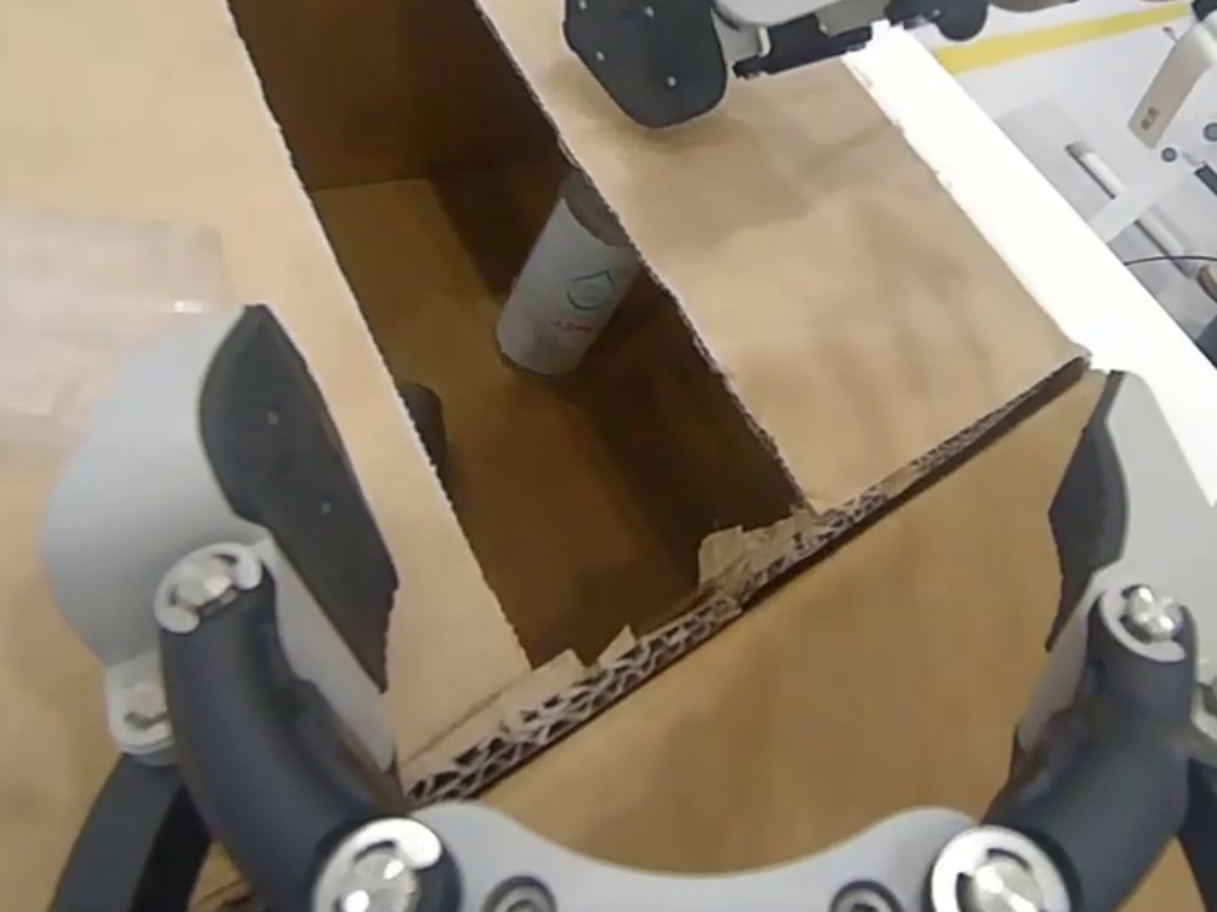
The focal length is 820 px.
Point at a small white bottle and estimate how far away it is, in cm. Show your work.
Position in the image: (580, 264)
Endpoints: (527, 259), (616, 304)
Size in the image = sqrt((616 - 527)**2 + (304 - 259)**2) = 100 px
Real size ~ 3.5 cm
Distance = focal length * real size / size in the image = 820 * 3.5 / 100 = 28.7 cm
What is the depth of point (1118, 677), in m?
0.076
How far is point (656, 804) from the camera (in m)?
0.112
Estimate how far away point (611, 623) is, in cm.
29.0
